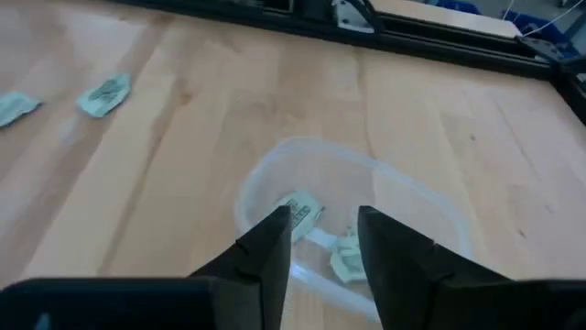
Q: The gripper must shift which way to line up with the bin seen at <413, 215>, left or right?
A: right
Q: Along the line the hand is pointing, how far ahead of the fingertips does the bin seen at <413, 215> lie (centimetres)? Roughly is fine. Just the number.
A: 12
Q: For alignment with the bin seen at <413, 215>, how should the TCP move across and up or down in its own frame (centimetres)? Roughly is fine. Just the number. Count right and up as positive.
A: (9, -7)
